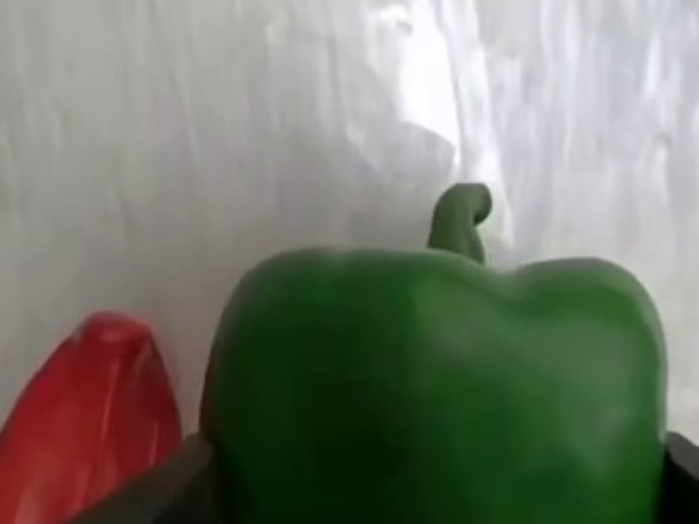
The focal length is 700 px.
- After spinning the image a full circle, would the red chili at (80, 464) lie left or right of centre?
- Left.
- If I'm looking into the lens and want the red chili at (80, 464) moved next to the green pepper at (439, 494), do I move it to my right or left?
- Left.
